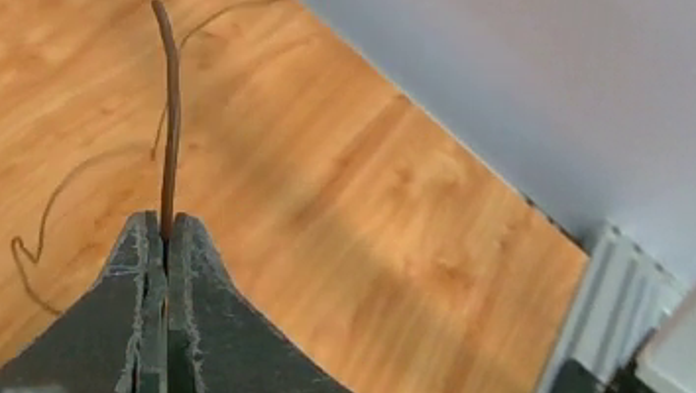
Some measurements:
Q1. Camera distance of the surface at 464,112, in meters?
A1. 1.006 meters.

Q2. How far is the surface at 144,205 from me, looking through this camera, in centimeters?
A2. 68.3 centimeters.

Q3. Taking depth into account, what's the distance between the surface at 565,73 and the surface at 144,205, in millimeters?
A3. 477 millimeters.

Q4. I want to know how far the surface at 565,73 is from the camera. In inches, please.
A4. 36.6 inches.

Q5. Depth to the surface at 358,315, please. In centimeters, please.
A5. 75.0 centimeters.

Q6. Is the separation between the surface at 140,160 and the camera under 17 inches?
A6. No.

